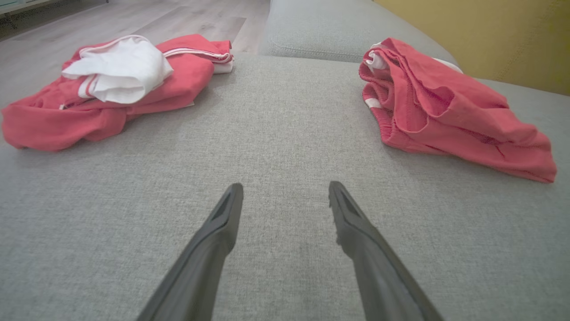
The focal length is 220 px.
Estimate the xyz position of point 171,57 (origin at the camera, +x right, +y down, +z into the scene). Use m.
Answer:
(-0.122, -0.120, 0.230)

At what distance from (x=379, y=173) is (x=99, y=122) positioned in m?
0.241

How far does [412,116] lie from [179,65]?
22.8cm

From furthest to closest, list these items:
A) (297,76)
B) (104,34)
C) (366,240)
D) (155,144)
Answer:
(104,34)
(297,76)
(155,144)
(366,240)

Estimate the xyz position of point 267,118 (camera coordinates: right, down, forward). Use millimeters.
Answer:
(-18, -52, 223)

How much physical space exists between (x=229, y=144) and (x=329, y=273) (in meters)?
0.131

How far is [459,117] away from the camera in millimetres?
161

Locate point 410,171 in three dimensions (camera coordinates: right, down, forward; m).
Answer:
(0.108, 0.002, 0.187)

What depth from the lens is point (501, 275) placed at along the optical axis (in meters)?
0.138

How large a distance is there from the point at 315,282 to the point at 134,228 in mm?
122

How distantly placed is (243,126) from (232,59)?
0.161 metres

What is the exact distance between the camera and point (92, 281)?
0.122m

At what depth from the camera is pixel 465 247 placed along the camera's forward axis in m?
0.148

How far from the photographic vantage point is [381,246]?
0.069 m

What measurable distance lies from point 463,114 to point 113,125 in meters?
0.287

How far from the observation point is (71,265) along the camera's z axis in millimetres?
126

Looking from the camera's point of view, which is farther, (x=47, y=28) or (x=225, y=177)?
(x=47, y=28)

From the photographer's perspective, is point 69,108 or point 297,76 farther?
point 297,76

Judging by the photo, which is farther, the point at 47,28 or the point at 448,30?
the point at 47,28

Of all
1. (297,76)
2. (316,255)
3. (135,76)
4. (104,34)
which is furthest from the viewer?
(104,34)

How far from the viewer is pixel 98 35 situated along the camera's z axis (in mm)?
1407

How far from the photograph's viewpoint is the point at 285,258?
137 millimetres

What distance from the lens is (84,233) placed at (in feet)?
0.451
